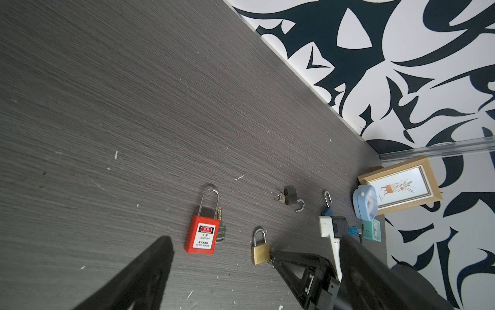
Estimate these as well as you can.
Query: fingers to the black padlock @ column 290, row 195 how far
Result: ~307 mm
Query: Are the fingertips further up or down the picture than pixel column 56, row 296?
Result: up
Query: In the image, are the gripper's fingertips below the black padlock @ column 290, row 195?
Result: yes
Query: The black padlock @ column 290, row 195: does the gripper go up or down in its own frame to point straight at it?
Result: down
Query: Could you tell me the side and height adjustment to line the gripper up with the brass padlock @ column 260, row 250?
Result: right 14 mm, then down 209 mm
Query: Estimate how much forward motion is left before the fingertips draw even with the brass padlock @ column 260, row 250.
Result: ~142 mm
